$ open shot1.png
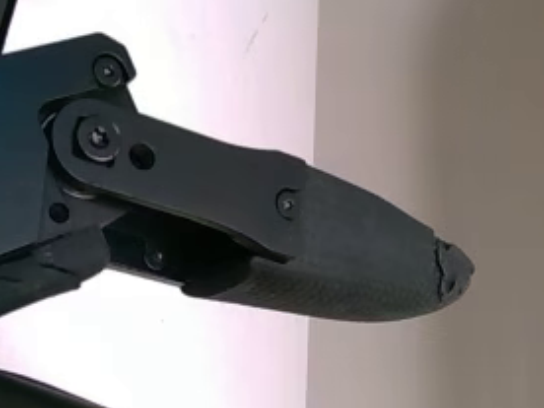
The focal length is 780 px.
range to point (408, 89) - 33.0 inches
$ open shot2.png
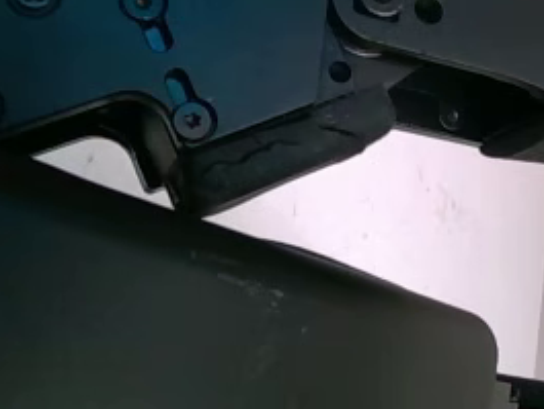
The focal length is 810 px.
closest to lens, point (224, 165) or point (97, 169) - point (224, 165)
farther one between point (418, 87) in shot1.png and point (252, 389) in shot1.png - point (418, 87) in shot1.png
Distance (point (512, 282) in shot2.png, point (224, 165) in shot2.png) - 21.4 inches
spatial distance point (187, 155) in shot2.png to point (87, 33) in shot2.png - 0.6 inches
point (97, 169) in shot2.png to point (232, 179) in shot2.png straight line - 7.1 inches
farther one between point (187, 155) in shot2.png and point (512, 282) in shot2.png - point (512, 282) in shot2.png
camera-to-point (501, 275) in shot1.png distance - 28.2 inches
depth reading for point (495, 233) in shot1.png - 29.0 inches
